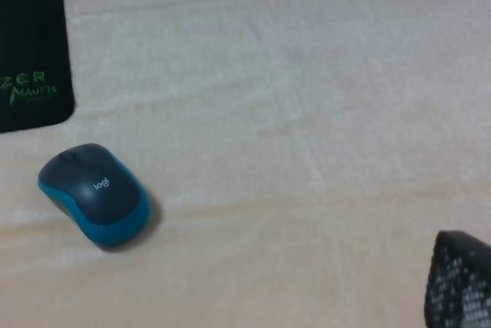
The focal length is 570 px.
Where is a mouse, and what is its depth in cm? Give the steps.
Location: (85, 179)
Opposite edges: (72, 219), (124, 167)
Span in pixels = √((124 − 72)² + (219 − 167)²) = 74 px
Physical span ≈ 5.1 cm
Distance from the camera = focal length × physical span / span in pixels = 570 × 5.1 / 74 = 39.3 cm
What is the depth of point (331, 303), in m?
0.372
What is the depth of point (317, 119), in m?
0.482
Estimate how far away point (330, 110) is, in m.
0.489
